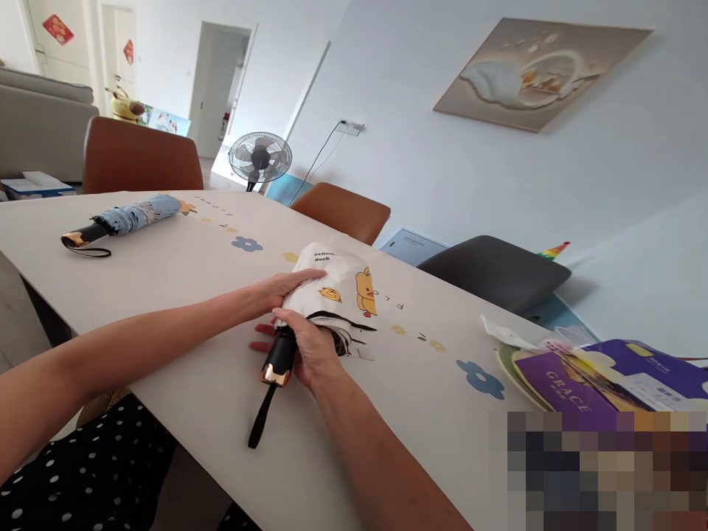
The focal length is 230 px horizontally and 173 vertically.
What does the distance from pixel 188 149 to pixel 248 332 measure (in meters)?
1.042

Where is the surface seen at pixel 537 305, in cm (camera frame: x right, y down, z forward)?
(83.7, 26.1, 153.4)

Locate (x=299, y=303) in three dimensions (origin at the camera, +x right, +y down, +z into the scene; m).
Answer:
(-0.068, 0.066, 0.295)

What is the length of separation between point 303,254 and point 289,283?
0.101 meters

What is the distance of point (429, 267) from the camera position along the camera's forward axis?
1.505m

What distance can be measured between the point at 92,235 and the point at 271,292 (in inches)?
13.01

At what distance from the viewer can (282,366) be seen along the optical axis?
0.236m

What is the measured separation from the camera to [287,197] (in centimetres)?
186.4

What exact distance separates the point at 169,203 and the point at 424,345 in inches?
25.71

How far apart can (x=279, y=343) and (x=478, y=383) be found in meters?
0.376

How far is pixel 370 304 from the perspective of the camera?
0.380 meters

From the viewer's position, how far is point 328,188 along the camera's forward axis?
1.006 meters

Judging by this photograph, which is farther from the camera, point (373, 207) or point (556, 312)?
point (556, 312)

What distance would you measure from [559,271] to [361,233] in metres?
1.048

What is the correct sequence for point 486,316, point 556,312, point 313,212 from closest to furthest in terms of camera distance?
point 486,316
point 313,212
point 556,312

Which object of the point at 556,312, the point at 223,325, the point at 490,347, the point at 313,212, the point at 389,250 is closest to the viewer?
the point at 223,325

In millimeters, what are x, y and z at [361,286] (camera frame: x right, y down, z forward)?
(8, 44, 382)

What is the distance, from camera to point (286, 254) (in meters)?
0.541

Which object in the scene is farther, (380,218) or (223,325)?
(380,218)

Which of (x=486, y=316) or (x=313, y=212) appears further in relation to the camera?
(x=313, y=212)

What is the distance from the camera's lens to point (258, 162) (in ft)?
4.762

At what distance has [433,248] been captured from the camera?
1919 millimetres

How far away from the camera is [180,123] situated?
291.7 cm
